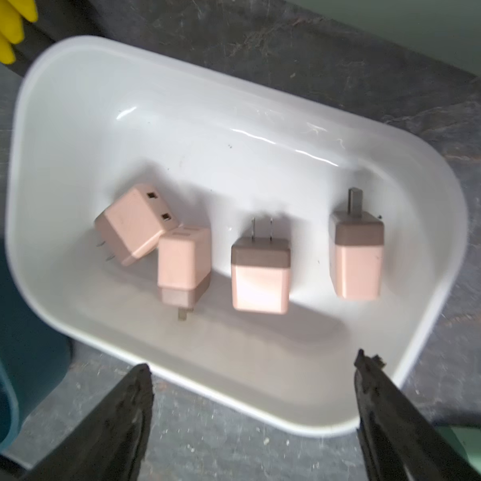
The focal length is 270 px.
The up/down offset of the white tub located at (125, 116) from the tool axis, in the gripper's frame, is 7.2 cm up.
Before approaching the mint green plug located at (475, 443), the arm must first move 16.0 cm right and 12.2 cm down.
Ignoring sideways offset, the white tub is ahead of the fingertips along the tool axis by 16.2 cm.
The approach-axis offset between the TCP and the mint green plug located at (475, 443) is 4.9 cm.
Centering the tool tip on the white tub calls for a sideways translation of 9.8 cm left.
